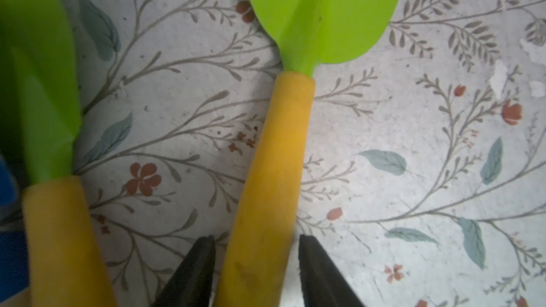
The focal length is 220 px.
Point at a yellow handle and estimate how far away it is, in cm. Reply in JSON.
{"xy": [250, 283], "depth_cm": 8.0}
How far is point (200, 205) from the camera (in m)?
0.10
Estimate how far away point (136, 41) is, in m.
0.09
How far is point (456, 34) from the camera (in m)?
0.11
